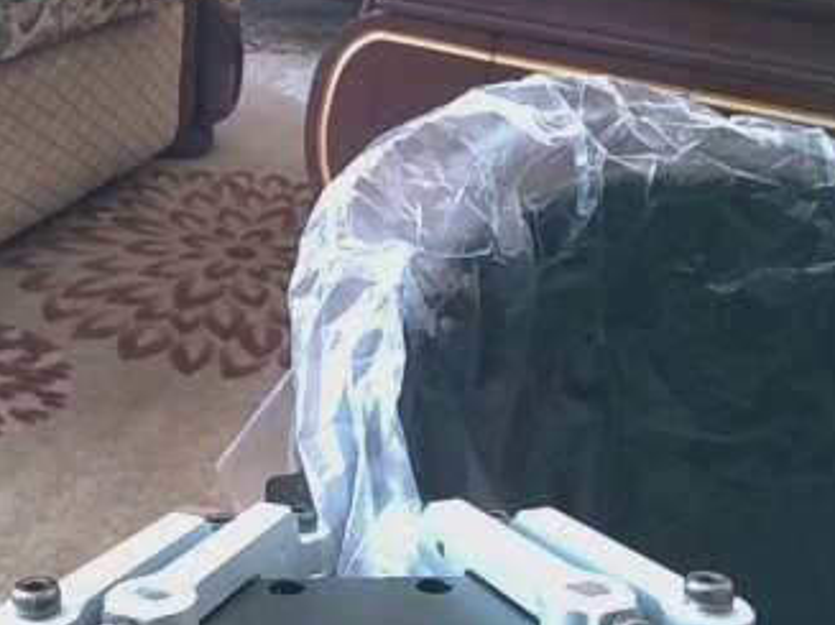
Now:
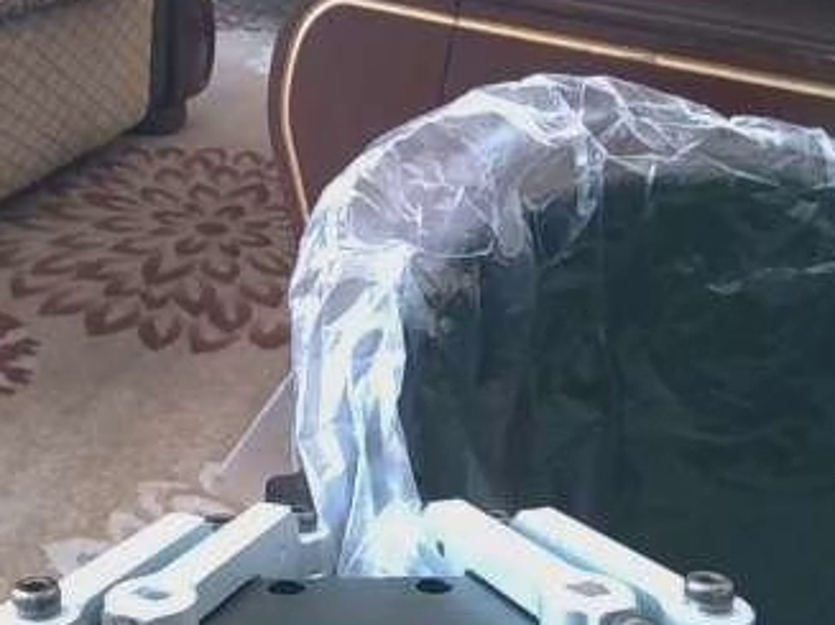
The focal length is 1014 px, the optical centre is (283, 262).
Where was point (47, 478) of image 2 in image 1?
[82, 502]
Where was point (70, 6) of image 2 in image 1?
[104, 33]
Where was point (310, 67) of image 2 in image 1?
[347, 102]
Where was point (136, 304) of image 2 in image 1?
[167, 329]
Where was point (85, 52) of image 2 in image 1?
[117, 78]
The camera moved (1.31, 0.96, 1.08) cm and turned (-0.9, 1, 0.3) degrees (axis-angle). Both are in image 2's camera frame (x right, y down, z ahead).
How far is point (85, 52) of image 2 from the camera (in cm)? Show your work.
In image 1: (117, 78)
Lens distortion: small
With the camera's turn undone = (117, 78) rotated by (0.9, -1, -0.3) degrees = (97, 62)
Parallax in x = 97 - 85 = 12 px
Pixels from centre = 97 - 283 = -186 px
Depth = (focal length * move right - pixels from centre * move ahead) / parallax = (1014 * 1.31 - (-186) * 1.08) / 12 = (1328.34 - (-200.88)) / 12 = 1529.22 / 12 = 127.4 cm
